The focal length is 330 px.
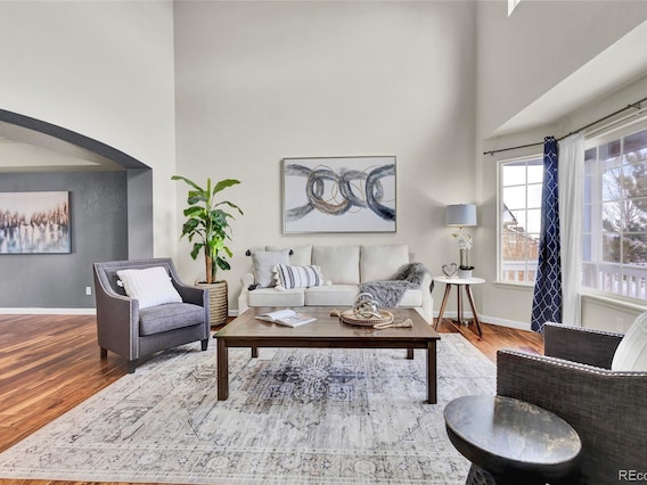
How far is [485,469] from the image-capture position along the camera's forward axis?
0.97 meters

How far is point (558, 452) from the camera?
921 millimetres

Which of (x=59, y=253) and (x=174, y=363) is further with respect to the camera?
(x=59, y=253)

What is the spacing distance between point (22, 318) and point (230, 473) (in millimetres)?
4553

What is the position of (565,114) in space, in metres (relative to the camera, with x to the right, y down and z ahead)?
(2.52, -1.34, 3.37)

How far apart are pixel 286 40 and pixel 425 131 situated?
91.3 inches

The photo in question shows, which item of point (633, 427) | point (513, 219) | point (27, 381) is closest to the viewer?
point (633, 427)

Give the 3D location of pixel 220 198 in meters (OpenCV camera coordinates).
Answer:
(-1.45, -0.62, 4.61)

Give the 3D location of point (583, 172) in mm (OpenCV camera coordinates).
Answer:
(2527, -681, 3138)

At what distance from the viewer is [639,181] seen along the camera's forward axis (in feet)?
8.73

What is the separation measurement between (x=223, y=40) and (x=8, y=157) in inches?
128

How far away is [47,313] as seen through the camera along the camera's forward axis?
4.56 meters

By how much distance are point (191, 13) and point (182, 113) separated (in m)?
1.40

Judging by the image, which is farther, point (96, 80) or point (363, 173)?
point (363, 173)

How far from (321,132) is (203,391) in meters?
3.52

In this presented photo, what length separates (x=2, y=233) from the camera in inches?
182

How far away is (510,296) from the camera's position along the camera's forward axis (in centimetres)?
395

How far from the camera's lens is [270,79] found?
15.1 feet

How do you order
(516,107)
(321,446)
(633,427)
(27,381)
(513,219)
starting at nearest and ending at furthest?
(633,427) → (321,446) → (27,381) → (516,107) → (513,219)

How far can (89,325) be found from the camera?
4073 millimetres

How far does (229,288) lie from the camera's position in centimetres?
469

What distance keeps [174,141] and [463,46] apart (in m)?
4.18

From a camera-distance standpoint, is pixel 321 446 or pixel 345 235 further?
pixel 345 235
